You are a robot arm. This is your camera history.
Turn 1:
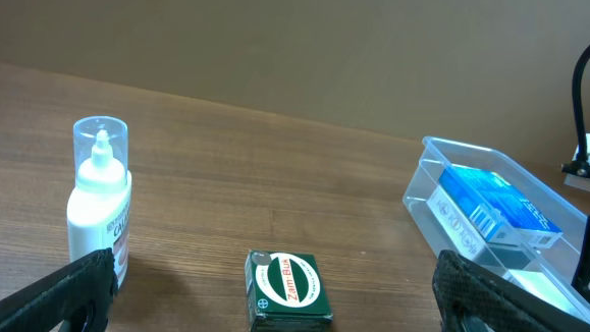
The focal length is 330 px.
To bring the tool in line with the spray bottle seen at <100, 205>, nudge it left.
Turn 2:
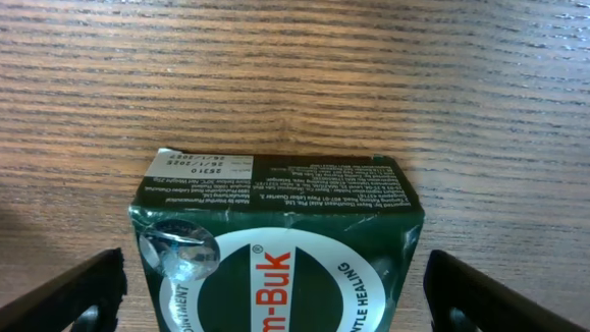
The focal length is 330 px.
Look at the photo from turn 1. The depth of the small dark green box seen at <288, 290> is 26 cm.
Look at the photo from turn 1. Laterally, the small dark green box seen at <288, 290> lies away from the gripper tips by 1 cm right.
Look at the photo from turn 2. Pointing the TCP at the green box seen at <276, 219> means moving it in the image up.
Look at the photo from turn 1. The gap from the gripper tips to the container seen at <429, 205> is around 37 cm.
